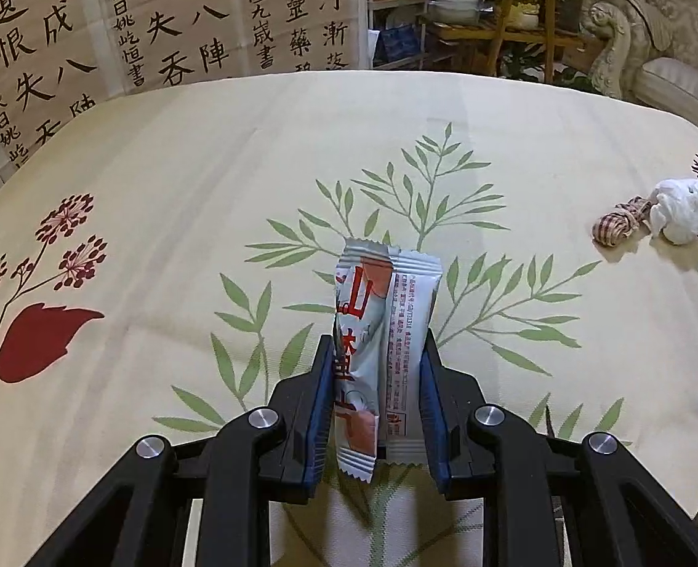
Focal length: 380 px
Input: how far away is point <526, 237> from the camera in this shot
[A] 0.084 metres
[B] 0.019 metres
[C] 0.040 metres
[D] 0.177 metres
Output: [D]
Input: Guess how far point <423, 248> is from the lens.
[A] 0.371 metres
[B] 0.177 metres
Output: [B]
Input: point <67, 398> vs point <367, 463>, which is further away
[A] point <67, 398>
[B] point <367, 463>
Output: [A]
Input: Let me know the depth of point <332, 404>.
[A] 0.104 metres
[B] 0.027 metres
[C] 0.204 metres
[D] 0.053 metres
Output: [A]
Input: Determine whether point <539, 337> is positioned at a distance of less than 0.3 metres from the camera.
[A] Yes
[B] No
Output: [A]
Input: How far is point <386, 233> from where the picture was taken?
[A] 0.086 metres
[B] 0.185 metres
Output: [B]
